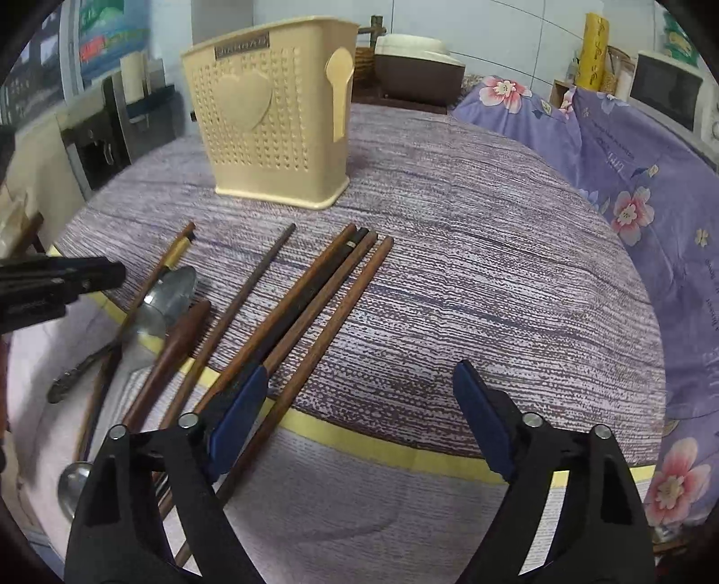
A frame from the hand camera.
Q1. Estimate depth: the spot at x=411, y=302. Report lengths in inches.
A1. 6.3 in

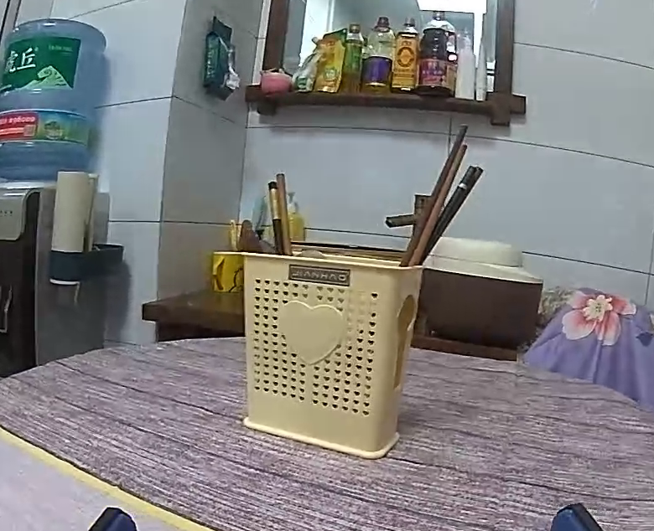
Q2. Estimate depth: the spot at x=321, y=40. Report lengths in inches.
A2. 53.5 in

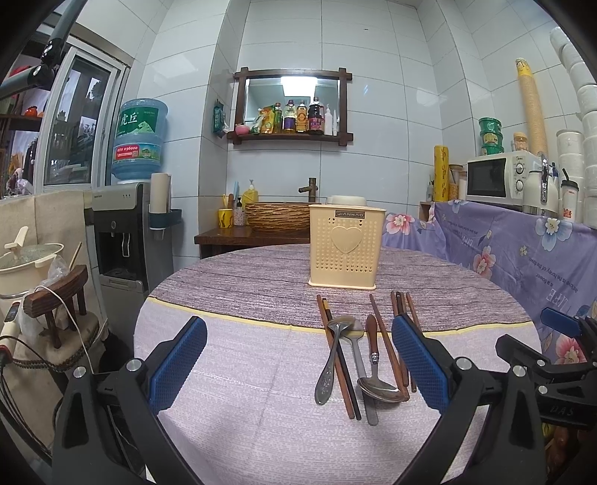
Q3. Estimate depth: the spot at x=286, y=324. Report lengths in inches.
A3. 11.9 in

